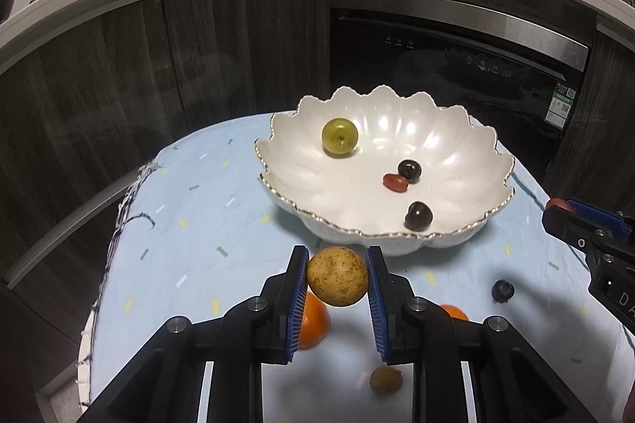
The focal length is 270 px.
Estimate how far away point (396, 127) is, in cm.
38.4
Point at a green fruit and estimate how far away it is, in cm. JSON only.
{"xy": [339, 136], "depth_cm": 33.6}
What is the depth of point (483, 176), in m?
0.282
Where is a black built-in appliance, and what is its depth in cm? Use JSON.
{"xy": [449, 72], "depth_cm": 48.7}
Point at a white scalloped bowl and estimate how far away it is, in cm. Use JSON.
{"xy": [449, 146], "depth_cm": 34.6}
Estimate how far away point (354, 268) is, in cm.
10.4
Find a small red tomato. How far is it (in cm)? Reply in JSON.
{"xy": [395, 182], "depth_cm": 30.0}
